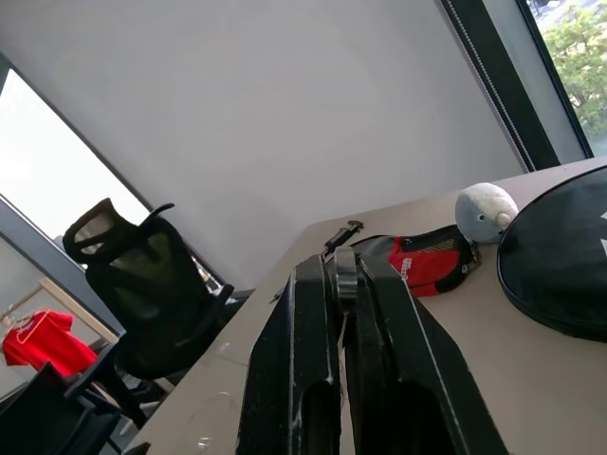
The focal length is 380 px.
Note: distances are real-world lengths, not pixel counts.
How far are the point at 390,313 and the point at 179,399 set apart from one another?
27.50 inches

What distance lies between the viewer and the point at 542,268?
365 millimetres

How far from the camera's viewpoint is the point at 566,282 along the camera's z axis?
1.105 ft

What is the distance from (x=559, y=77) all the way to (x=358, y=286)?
107.8 cm

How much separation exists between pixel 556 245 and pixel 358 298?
1.270ft

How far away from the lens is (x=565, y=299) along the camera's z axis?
327 millimetres

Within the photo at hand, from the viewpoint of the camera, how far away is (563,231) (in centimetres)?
38.1

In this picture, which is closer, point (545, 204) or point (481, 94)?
point (545, 204)

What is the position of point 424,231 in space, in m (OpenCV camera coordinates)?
(0.200, 0.007, 0.595)

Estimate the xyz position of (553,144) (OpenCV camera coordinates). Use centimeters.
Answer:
(57.2, -18.6, 83.4)

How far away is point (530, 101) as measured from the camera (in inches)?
30.88

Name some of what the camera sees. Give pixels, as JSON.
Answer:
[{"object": "office chair", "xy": [142, 275]}]

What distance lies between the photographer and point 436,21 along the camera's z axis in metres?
0.81

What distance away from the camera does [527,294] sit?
1.176 feet

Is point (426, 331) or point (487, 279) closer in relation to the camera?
point (426, 331)

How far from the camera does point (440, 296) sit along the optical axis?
0.46 metres

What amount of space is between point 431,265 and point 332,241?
0.942ft

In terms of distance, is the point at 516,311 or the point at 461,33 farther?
the point at 461,33
